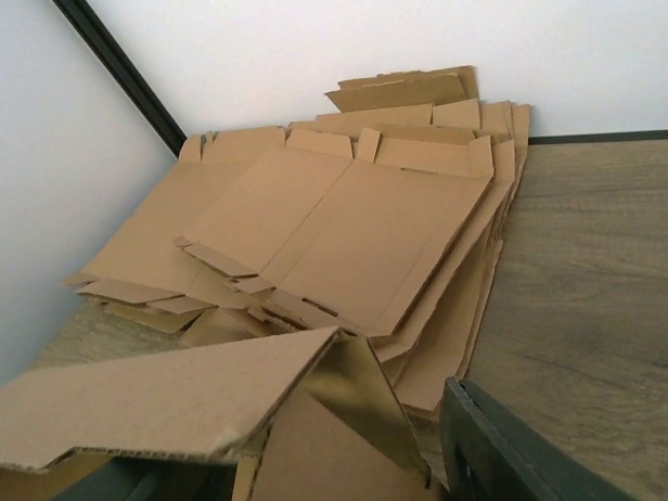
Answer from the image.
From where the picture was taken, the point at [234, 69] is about 615 mm away.
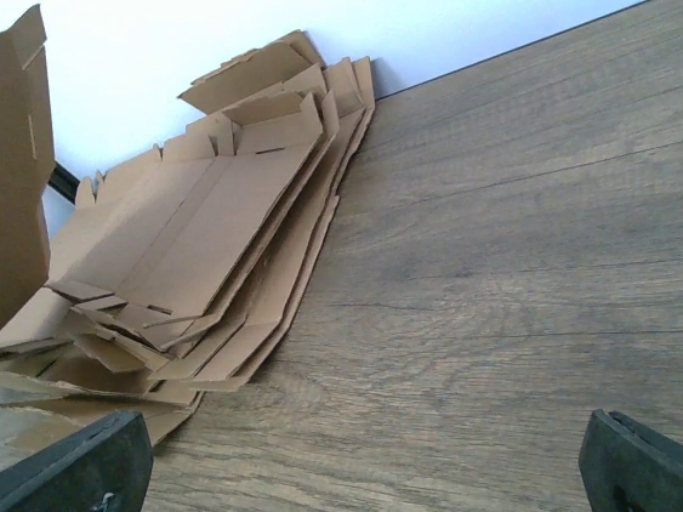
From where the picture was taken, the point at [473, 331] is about 254 mm away.
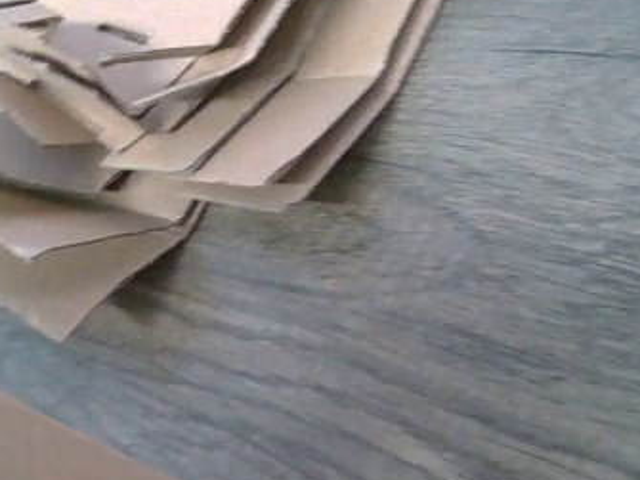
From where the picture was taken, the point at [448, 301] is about 208 mm away.
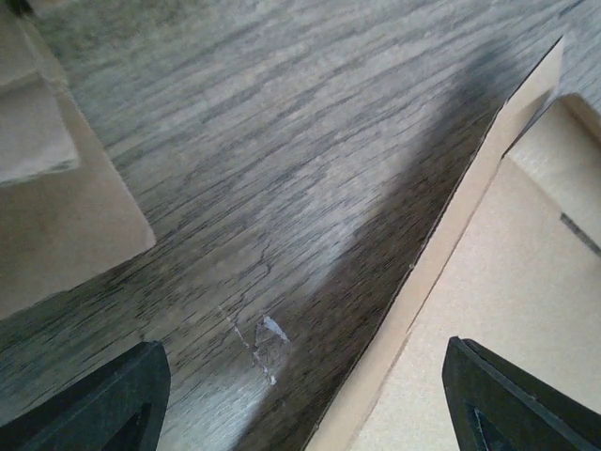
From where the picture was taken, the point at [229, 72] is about 123 mm away.
